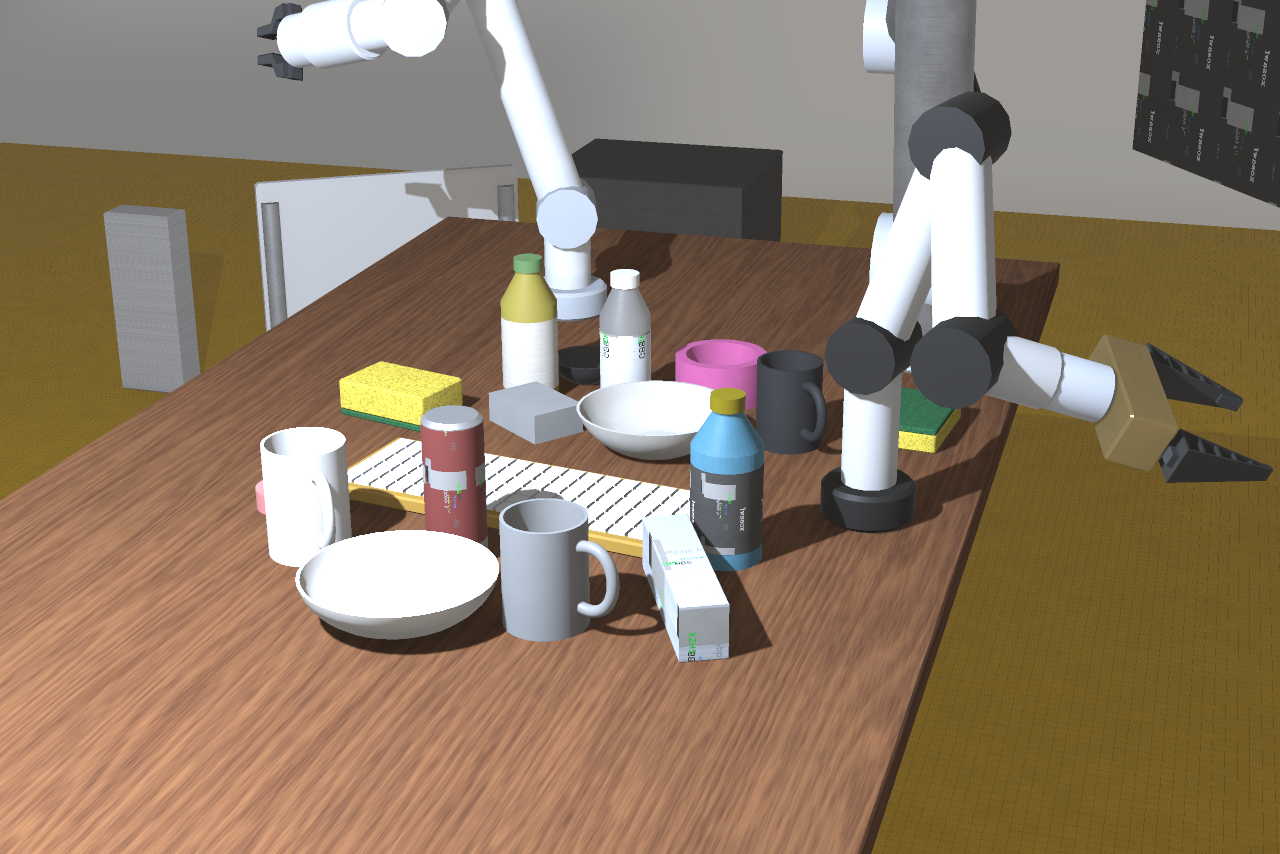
(1) Quick check: how far is the bottle at (625,332) from the point at (637,239) in m?
Solution: 0.70 metres
(2) how far away is the bowl at (397,582) from the camera in this shot
Give it in m.
Solution: 1.55 metres
(3) I want to know how far the point at (768,442) is from the camera. Give it in m.
Solution: 1.84 metres
(4) Which is farther away in this picture, the point at (597,282) or the bottle at (625,332)?
Solution: the point at (597,282)
(5) How far off is the bowl at (397,582) from the point at (341,474) in m?
Solution: 0.11 metres
